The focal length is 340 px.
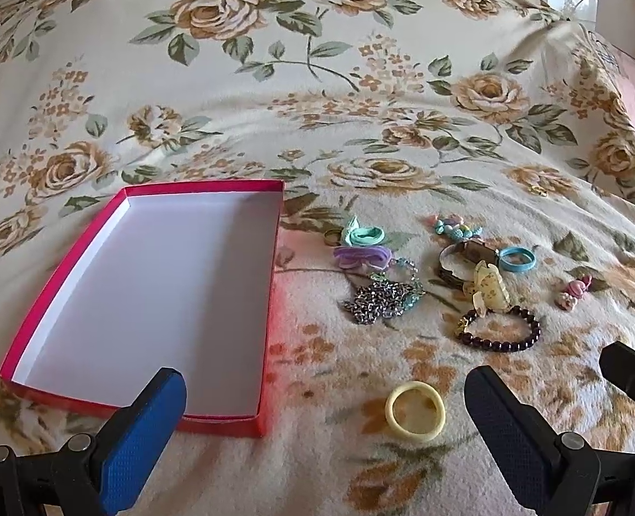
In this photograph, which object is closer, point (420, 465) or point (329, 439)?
point (420, 465)

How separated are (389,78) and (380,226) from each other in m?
0.405

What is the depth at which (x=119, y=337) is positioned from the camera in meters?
0.235

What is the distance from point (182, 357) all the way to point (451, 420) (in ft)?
0.613

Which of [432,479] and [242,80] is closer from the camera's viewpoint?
[432,479]

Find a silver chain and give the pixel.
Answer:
(380,300)

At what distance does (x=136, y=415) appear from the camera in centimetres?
7.4

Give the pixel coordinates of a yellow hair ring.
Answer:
(415, 410)

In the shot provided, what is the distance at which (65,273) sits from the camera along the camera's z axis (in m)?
0.262

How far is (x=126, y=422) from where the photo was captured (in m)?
0.071

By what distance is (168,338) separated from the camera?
0.781 feet

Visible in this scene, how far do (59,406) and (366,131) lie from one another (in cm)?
56.6

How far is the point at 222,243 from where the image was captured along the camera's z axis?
0.333m

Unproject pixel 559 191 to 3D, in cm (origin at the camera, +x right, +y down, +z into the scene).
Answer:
(37.2, -10.8, 42.0)

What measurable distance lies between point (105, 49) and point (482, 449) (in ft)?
2.441

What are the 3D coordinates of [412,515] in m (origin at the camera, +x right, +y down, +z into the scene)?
(0.049, 0.133, 0.133)

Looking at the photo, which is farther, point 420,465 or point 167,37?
point 167,37

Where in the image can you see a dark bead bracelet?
(498, 330)

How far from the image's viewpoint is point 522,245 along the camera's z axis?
0.315m

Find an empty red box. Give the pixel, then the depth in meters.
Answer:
(43, 306), 0.227 meters

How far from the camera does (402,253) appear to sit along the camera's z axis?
1.040 ft
